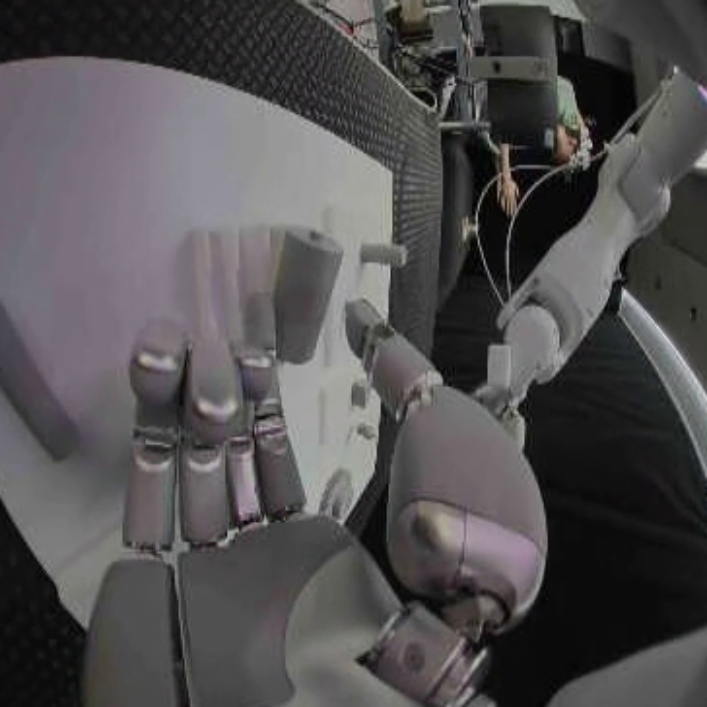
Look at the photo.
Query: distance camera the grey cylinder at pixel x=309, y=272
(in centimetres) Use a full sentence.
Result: The grey cylinder at pixel x=309, y=272 sits 13.2 centimetres from the camera.
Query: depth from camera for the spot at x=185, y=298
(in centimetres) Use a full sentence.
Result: Looking through the camera, the spot at x=185, y=298 is about 10.6 centimetres away.
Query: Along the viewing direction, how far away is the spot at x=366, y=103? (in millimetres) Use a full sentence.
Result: The spot at x=366, y=103 is at a depth of 233 millimetres.
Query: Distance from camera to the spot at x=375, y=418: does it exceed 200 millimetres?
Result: yes
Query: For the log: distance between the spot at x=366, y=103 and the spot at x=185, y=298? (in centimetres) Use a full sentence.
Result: Taking depth into account, the spot at x=366, y=103 and the spot at x=185, y=298 are 24.9 centimetres apart.
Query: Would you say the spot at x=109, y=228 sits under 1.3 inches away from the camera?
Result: no
